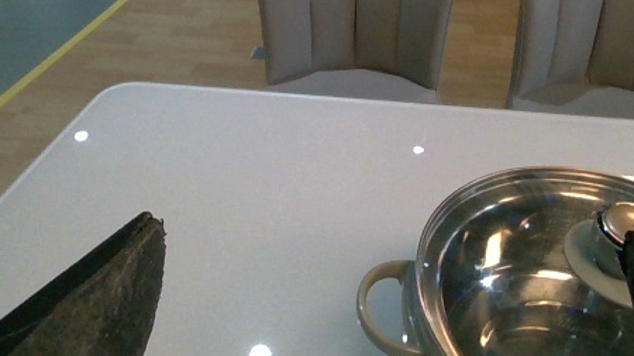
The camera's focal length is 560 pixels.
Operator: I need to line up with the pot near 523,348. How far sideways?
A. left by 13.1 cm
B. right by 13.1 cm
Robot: B.
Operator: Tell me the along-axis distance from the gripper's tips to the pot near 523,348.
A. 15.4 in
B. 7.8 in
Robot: B.
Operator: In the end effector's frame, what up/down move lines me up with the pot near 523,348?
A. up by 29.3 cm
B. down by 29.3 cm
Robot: B.
